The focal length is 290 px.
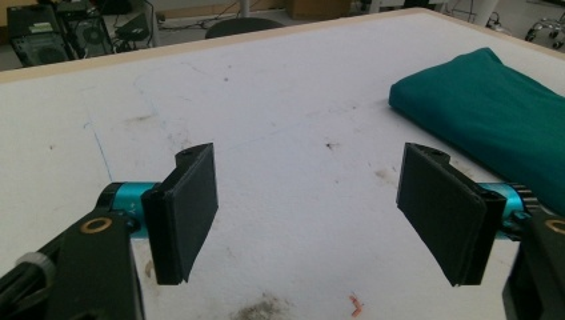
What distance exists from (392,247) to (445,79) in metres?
0.22

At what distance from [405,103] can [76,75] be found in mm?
359

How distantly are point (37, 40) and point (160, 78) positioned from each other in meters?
1.17

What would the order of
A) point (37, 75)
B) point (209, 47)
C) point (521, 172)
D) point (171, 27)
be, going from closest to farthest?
point (521, 172)
point (37, 75)
point (209, 47)
point (171, 27)

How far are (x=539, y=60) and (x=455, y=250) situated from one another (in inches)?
21.83

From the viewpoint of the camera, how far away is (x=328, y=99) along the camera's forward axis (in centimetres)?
32.0

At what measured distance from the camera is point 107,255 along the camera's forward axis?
0.06m

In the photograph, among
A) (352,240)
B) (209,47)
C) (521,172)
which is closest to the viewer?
(352,240)

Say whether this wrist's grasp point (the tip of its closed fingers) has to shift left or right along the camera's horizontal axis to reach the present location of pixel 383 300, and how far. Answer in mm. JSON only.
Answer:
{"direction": "right", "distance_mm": 47}

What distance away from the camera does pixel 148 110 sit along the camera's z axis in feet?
0.92

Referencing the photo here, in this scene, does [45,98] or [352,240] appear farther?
[45,98]

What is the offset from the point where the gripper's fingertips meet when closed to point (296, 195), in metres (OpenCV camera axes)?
(0.001, 0.019, 0.102)

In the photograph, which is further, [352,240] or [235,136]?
[235,136]

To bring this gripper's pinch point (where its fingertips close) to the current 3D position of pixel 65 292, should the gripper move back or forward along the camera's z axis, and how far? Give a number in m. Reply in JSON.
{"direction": "back", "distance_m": 0.064}

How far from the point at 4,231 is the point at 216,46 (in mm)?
316

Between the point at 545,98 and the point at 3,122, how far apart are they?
54.1 centimetres

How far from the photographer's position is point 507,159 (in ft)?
0.78

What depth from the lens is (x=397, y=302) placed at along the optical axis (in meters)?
0.16

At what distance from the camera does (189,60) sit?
0.37 m

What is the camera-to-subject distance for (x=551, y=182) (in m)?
0.22

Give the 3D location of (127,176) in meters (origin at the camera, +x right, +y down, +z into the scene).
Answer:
(-0.117, 0.013, 0.217)

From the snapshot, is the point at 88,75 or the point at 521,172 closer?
the point at 521,172

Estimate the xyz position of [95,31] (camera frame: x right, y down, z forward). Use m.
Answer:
(-0.875, -0.601, 1.339)

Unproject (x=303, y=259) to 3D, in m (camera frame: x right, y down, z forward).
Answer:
(0.013, 0.061, 0.179)

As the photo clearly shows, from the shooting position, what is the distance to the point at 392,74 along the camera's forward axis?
38.2cm

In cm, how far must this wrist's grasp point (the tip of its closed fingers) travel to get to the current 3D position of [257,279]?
8.5

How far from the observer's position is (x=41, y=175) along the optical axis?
21.2cm
